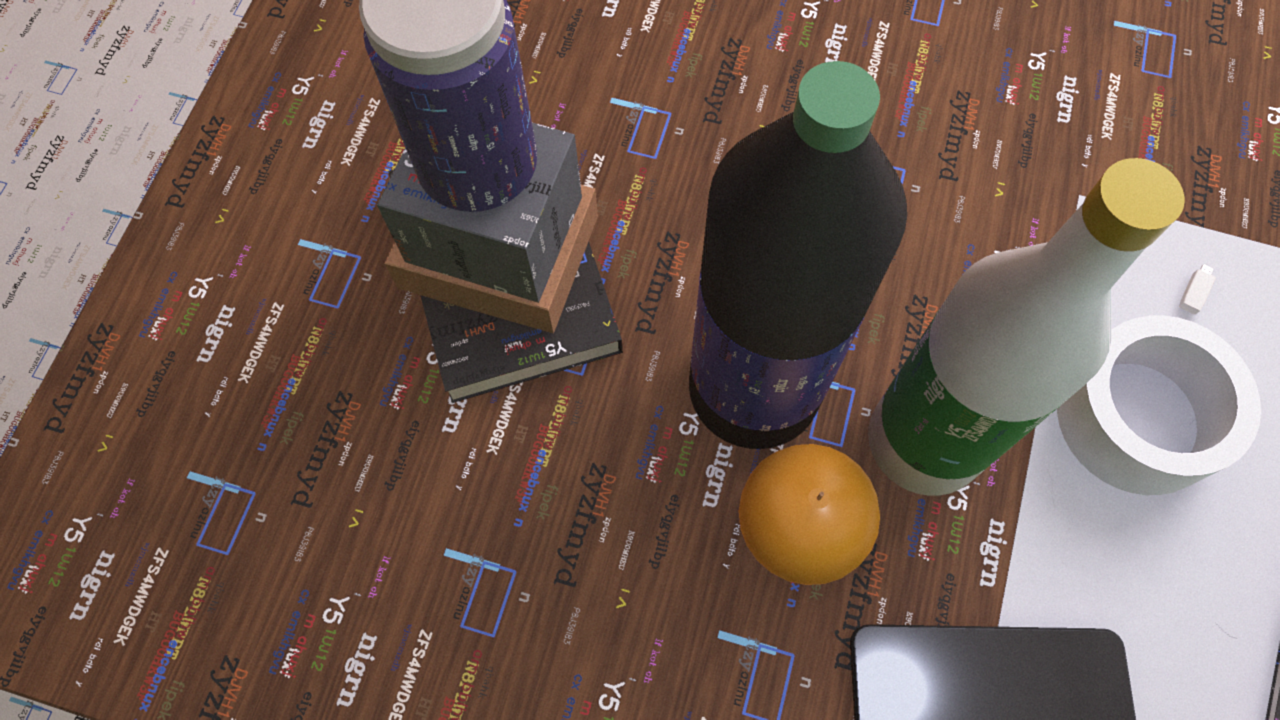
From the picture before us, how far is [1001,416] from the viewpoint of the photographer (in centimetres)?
48.4

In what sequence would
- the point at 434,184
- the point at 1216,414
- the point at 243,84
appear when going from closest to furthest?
the point at 434,184, the point at 1216,414, the point at 243,84

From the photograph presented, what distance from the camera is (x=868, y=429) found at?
64.4 centimetres

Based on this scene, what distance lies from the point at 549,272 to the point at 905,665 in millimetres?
317

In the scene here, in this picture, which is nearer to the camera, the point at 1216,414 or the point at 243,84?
the point at 1216,414

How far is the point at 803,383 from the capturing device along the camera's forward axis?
53.2 centimetres

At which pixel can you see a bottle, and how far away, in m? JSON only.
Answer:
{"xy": [1018, 336], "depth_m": 0.437}

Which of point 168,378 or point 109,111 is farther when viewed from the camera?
point 109,111

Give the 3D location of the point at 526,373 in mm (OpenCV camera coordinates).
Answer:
(-75, 9, 652)

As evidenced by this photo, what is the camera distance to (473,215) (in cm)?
55.4

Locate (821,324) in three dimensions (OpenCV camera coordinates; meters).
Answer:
(0.084, -0.016, 0.457)

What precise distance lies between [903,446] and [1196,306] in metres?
0.250

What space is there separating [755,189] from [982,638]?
0.333 meters

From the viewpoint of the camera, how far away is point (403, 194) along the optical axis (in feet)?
1.836

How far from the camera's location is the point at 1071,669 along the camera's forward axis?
22.83 inches

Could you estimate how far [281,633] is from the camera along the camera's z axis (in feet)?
1.967

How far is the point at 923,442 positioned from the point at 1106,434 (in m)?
0.125

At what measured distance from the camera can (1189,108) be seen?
2.409 feet
